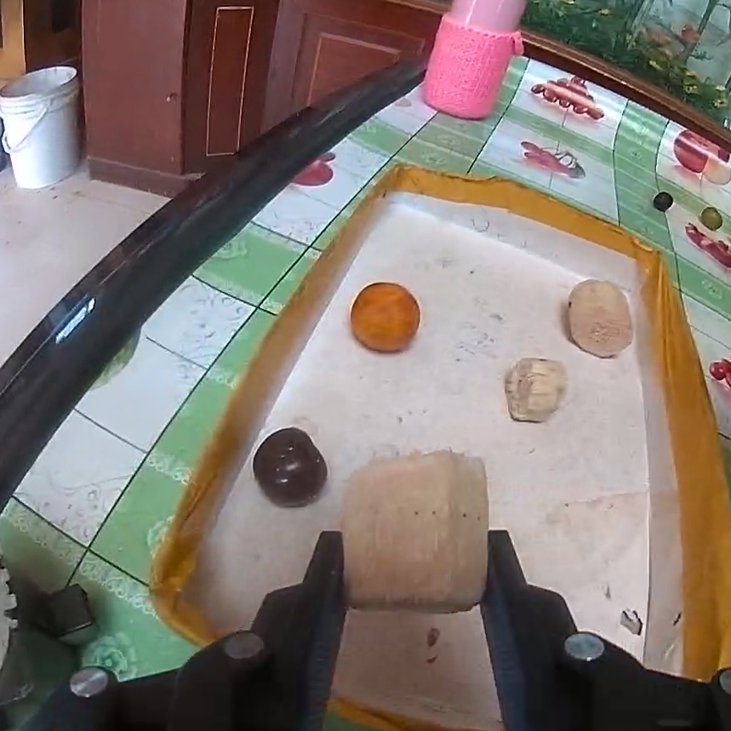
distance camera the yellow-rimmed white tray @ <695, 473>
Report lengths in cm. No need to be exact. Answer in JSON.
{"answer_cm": 21}
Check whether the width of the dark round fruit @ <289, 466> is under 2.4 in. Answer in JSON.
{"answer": true}
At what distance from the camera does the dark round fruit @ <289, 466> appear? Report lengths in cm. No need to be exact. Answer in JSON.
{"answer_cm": 18}
